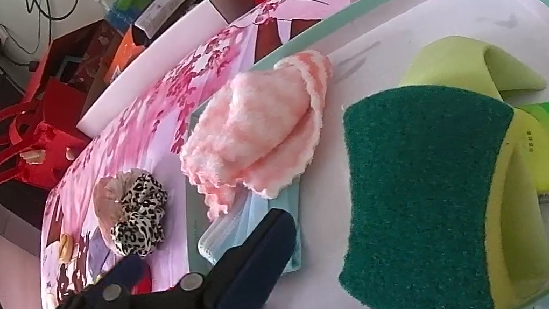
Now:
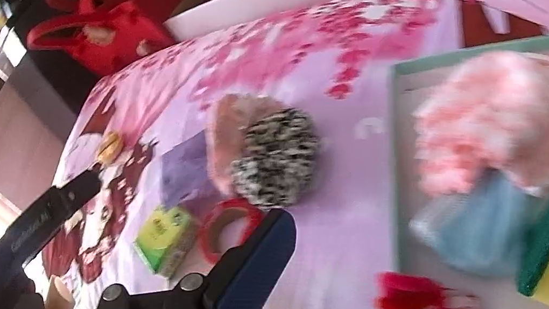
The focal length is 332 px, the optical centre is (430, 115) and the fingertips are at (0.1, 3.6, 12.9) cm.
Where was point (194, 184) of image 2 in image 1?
[104, 255]
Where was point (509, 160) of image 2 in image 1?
[233, 176]
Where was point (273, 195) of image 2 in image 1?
[135, 247]
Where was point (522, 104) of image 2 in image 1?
[232, 123]
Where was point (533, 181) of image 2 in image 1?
[267, 185]
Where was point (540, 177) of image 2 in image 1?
[278, 179]
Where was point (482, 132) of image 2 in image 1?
[200, 161]
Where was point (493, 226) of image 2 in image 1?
[240, 238]
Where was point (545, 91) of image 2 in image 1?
[253, 102]
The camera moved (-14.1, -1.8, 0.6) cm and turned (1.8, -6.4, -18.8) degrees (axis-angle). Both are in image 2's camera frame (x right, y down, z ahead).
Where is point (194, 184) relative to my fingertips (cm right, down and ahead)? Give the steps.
Same point in image 1: (104, 255)
Lens distortion: too large to triangulate
Estimated depth ≈ 20.7 cm
Right of the camera ≈ -18.4 cm
Down from the camera ≈ 5.4 cm
From the fingertips = (right, down, depth) - fingertips = (-18.4, 5.4, 20.7) - (0.1, 3.6, 12.9) = (-18.5, 1.8, 7.8) cm
Between the fingers? no
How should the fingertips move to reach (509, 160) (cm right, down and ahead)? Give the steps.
Same point in image 1: (233, 176)
Lens distortion: too large to triangulate
Estimated depth ≈ 15.7 cm
Right of the camera ≈ 3.9 cm
Down from the camera ≈ 2.2 cm
From the fingertips = (right, down, depth) - fingertips = (3.9, 2.2, 15.7) - (0.1, 3.6, 12.9) = (3.8, -1.4, 2.8) cm
Between the fingers? no
